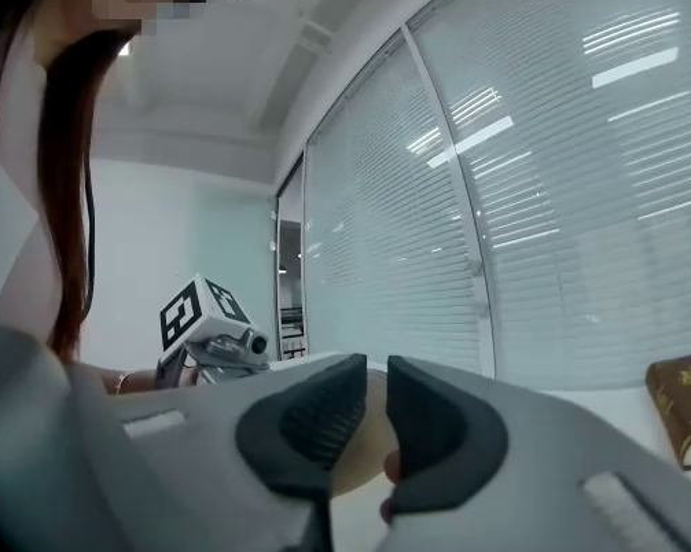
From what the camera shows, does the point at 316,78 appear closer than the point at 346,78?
No

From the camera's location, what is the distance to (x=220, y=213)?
1974 mm

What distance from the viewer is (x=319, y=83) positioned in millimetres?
1346

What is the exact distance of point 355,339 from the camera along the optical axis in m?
0.901

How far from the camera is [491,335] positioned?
0.400 metres

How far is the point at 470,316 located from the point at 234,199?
7.832 ft

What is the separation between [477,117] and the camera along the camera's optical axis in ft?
1.323

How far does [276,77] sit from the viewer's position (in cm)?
160.6

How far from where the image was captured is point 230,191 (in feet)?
6.709

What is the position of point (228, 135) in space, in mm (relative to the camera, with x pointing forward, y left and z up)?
(2146, 1543, 1711)

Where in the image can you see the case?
(361, 445)

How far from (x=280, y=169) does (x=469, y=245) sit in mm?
2187

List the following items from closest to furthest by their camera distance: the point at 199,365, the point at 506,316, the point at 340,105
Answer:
the point at 199,365, the point at 506,316, the point at 340,105

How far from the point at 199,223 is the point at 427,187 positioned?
85.35 inches

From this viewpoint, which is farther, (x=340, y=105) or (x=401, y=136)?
(x=340, y=105)

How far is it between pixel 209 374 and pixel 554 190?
611 millimetres

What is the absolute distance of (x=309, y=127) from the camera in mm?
1392

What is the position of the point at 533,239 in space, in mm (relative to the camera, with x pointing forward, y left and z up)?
(330, -399, 69)
